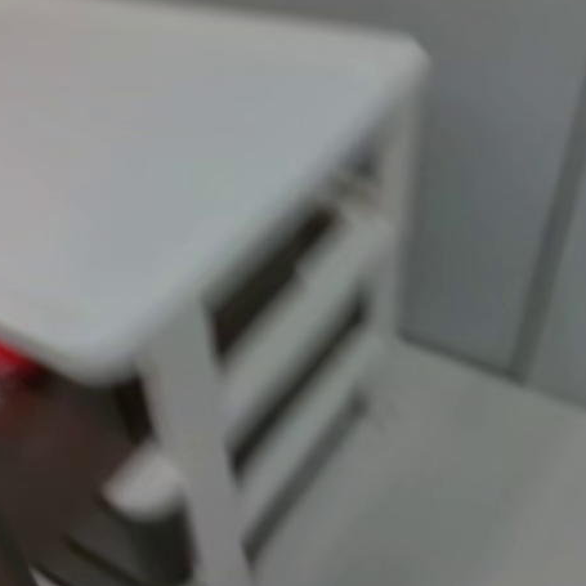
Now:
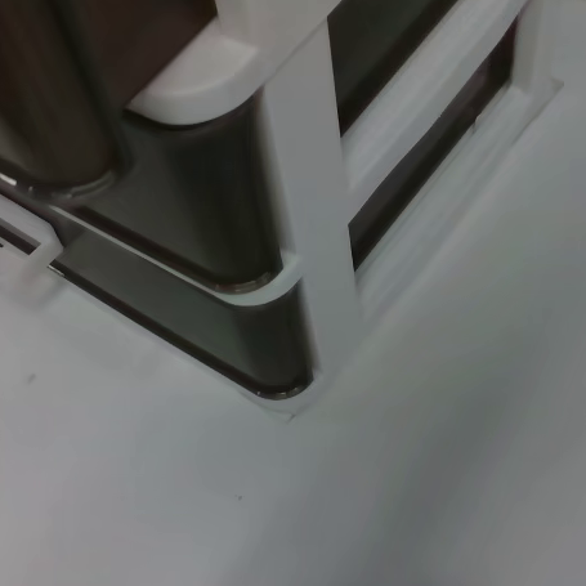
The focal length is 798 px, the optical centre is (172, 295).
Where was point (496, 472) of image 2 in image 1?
out of view
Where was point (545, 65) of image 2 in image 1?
[378, 402]
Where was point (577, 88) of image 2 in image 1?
[404, 414]
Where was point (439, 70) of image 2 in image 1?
[300, 433]
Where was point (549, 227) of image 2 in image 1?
[388, 525]
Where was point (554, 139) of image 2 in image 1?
[389, 454]
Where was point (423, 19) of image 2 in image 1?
[287, 397]
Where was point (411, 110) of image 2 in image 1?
[282, 462]
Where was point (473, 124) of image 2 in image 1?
[330, 444]
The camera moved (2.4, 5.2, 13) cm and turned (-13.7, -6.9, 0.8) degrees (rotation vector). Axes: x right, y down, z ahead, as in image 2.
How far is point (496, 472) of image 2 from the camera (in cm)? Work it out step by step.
Match in image 1: out of view, so can't triangulate
Estimated depth ≈ 32.5 cm
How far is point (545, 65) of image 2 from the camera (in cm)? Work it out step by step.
Match in image 1: (378, 402)
Lens distortion: small
Corrected for the turn = (378, 402) rotated by (13.7, 6.9, -0.8) degrees = (484, 207)
Disparity in y = 207 - 65 = 142 px
Pixels from centre = 207 - 295 = -88 px
Depth = (focal length * move down - pixels from centre * move ahead) / disparity = (798 * 5.2 - (-88) * 13) / 142 = (4149.6 - (-1144)) / 142 = 5293.6 / 142 = 37.3 cm
